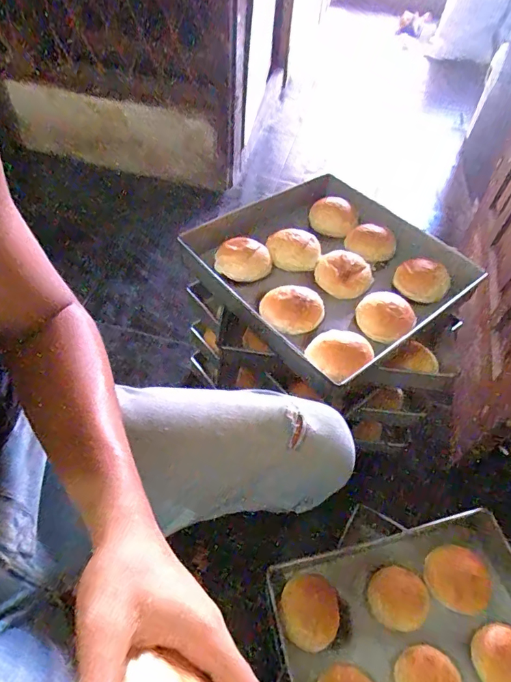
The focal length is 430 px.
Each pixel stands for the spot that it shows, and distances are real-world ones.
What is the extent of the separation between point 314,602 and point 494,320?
727mm

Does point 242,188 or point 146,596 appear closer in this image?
point 146,596

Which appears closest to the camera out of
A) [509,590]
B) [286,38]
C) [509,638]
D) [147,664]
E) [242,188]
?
[147,664]

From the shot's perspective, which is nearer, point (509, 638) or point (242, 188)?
point (509, 638)

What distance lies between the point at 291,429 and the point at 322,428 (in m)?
0.05

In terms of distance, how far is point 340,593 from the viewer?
0.71 meters

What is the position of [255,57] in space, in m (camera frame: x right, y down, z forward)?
(0.002, -1.376, 2.077)

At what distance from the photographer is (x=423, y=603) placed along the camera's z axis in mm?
671

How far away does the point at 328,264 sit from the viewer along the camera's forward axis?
800 millimetres

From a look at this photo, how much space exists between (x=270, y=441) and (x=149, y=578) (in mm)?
250

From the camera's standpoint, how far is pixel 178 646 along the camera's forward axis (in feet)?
0.81

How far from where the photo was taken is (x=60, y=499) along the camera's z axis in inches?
17.30

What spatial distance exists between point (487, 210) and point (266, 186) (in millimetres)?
844

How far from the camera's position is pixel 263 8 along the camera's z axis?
217.1cm

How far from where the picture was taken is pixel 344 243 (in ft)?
2.92

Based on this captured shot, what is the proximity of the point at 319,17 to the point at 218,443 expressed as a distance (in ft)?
8.20

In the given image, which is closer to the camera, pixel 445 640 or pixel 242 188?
pixel 445 640

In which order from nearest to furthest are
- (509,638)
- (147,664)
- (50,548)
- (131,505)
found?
1. (147,664)
2. (131,505)
3. (50,548)
4. (509,638)

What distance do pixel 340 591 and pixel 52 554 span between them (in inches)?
19.22

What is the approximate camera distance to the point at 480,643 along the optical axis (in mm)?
673

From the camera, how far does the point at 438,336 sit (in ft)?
3.10

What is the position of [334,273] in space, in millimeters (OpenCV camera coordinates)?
(146, -124, 789)

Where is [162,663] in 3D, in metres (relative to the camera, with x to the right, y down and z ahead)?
(-0.052, 0.180, 0.238)
